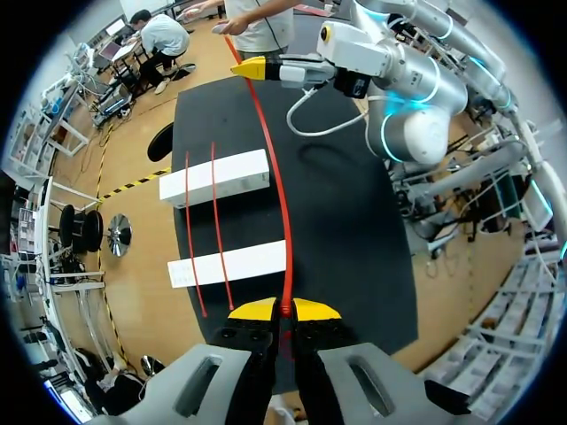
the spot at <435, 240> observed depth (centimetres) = 97.1
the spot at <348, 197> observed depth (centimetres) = 53.2
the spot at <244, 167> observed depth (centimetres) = 40.8
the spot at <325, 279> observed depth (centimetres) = 48.8
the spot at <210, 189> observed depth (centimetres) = 42.6
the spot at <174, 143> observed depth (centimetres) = 52.3
